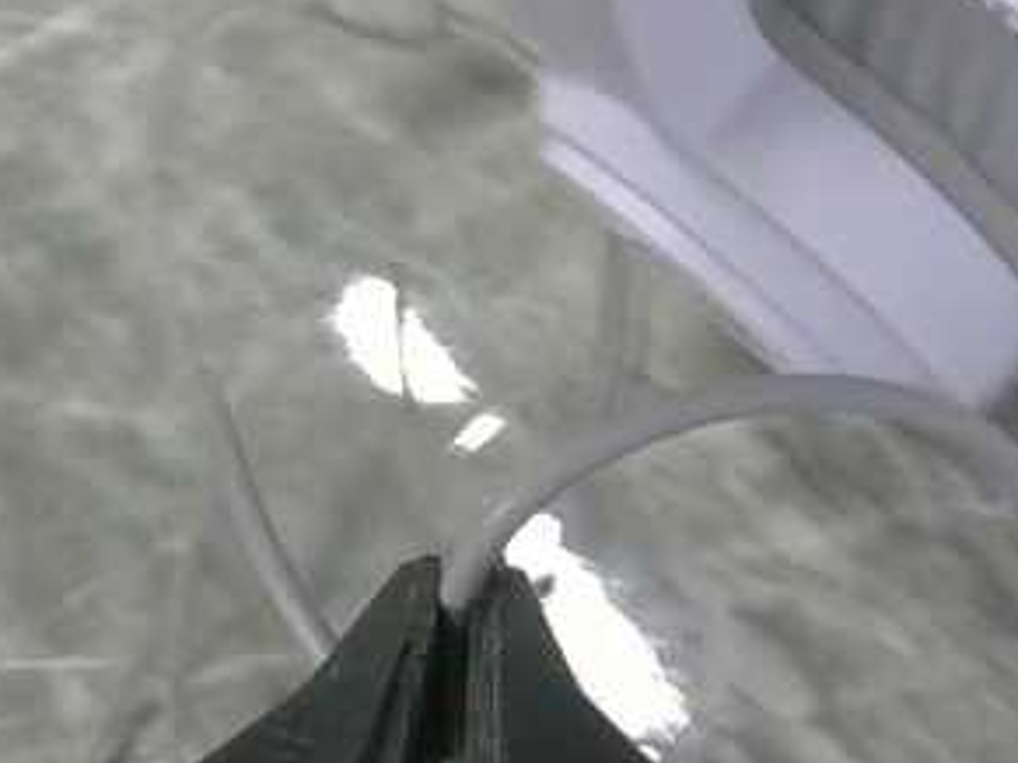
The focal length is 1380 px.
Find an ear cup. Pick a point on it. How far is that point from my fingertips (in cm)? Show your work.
Where the fingertips would meet: pixel (459, 594), depth ≈ 14.9 cm
Ear cup: pixel (998, 131), depth ≈ 18.7 cm
Forward = object depth - fingertip depth = 18.7 - 14.9 = 3.8 cm
Right of the fingertips ≈ 7.2 cm
Down from the fingertips ≈ -5.8 cm
Straight-line distance = sqrt(forward^2 + right^2 + down^2) = sqrt(3.8^2 + 7.2^2 + (-5.8)^2) = 10.0 cm
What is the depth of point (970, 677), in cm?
28.4
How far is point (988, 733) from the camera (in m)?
0.281
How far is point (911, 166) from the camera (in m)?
0.189
